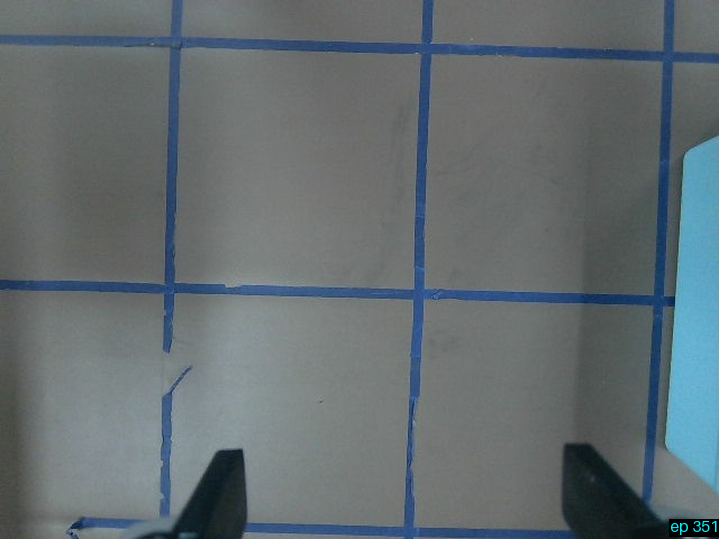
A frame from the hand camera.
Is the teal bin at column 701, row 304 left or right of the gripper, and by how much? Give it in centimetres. 29.6 to the right
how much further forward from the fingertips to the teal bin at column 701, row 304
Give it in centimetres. 31.1
